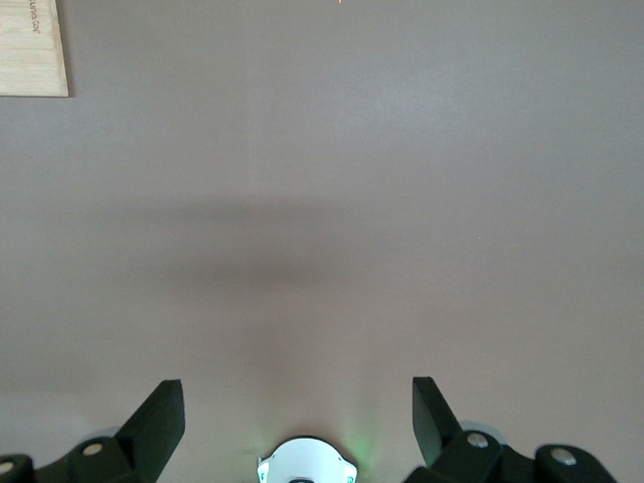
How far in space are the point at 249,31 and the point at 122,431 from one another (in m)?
0.579

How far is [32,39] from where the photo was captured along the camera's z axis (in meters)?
0.559

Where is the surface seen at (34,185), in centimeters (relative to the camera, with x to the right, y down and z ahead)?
(-47.8, -9.5, 63.6)

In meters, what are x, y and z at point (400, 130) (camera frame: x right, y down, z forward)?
(0.116, -0.171, 0.589)

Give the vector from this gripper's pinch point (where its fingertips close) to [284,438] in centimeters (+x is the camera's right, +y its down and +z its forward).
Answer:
(-6.6, 31.4, 57.8)

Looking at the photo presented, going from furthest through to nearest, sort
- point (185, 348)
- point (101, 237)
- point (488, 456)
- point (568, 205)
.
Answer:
1. point (185, 348)
2. point (101, 237)
3. point (568, 205)
4. point (488, 456)

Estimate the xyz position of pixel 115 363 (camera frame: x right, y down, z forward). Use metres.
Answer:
(-0.388, 0.224, 0.717)

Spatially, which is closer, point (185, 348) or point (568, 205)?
point (568, 205)

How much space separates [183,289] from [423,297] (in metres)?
0.410

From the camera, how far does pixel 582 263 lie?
628mm

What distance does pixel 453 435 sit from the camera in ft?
0.369

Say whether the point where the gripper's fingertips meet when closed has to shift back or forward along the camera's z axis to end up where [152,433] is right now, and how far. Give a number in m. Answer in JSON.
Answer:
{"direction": "back", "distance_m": 0.041}

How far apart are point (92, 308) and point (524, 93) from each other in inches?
31.29

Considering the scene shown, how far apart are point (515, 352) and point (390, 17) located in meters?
0.578

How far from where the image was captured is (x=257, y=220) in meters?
0.635

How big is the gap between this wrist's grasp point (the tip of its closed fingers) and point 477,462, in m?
0.084

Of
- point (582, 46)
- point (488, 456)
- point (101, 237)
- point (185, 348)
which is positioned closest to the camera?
point (488, 456)

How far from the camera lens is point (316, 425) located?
0.731 meters

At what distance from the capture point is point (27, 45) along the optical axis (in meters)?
0.561

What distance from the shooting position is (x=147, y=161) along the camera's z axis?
2.028 feet

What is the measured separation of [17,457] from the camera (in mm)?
101

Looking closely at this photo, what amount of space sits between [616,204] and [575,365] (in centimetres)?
28.4

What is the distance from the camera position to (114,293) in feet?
2.231

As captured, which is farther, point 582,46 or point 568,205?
point 568,205

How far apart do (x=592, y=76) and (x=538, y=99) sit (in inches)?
3.06

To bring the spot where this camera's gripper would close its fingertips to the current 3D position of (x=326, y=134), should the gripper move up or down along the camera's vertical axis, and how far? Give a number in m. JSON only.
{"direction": "up", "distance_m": 0.226}

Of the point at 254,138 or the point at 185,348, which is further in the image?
the point at 185,348
